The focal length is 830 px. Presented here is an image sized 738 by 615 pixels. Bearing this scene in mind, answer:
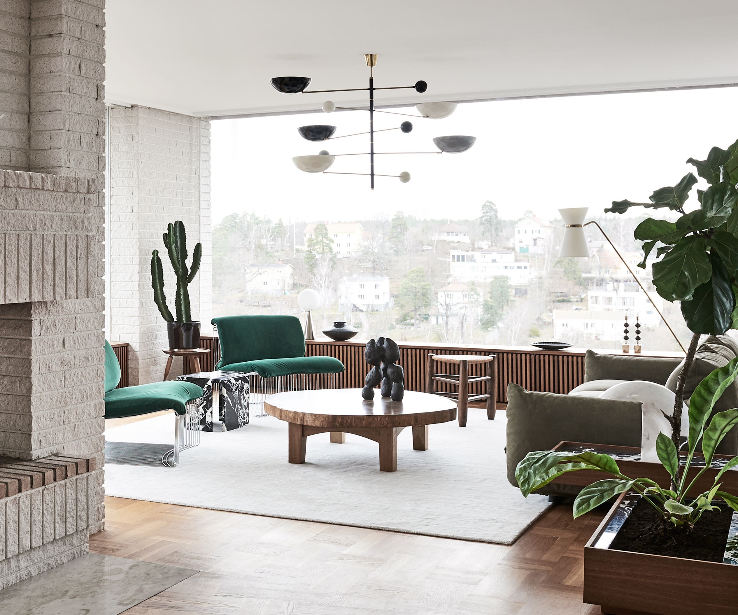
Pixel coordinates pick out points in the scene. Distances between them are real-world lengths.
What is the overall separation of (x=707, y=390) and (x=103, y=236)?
2690 millimetres

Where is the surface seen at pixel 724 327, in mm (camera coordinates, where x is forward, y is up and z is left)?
(2582, -62, -1110)

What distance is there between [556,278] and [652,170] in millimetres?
1242

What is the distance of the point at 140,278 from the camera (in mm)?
7801

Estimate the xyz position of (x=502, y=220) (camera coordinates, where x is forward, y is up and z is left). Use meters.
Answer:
(7.70, 0.81, -1.25)

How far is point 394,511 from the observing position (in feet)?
13.4

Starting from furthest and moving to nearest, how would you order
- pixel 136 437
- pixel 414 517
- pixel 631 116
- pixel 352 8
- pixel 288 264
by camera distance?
pixel 288 264, pixel 631 116, pixel 136 437, pixel 352 8, pixel 414 517

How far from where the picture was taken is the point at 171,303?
26.5 ft

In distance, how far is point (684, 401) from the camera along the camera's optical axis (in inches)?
163

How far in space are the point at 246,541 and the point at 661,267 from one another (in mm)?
2168

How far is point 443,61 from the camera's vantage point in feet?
20.0

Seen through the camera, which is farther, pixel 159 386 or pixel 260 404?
pixel 260 404

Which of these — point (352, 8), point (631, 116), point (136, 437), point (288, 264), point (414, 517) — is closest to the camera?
point (414, 517)

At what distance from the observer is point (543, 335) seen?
24.9 ft

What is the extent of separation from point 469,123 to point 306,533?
16.1 ft

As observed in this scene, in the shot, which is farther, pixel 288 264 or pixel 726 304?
pixel 288 264

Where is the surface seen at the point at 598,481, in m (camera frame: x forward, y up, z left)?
(2.83, -0.60, -0.78)

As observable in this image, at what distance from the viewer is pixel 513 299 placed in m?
7.68

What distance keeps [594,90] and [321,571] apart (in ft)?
16.8

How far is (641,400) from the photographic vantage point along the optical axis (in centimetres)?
405

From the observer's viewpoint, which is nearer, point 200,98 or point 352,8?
point 352,8

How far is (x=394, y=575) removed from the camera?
10.7ft

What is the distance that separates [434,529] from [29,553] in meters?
1.73
